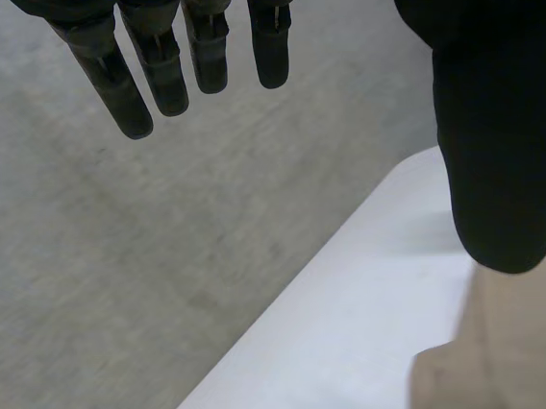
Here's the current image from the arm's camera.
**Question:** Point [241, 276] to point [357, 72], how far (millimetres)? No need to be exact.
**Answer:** 608 mm.

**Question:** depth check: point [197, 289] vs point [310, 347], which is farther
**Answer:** Point [197, 289].

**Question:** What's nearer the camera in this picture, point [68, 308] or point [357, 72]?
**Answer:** Point [68, 308].

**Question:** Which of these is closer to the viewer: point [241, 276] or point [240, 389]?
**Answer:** Point [240, 389].

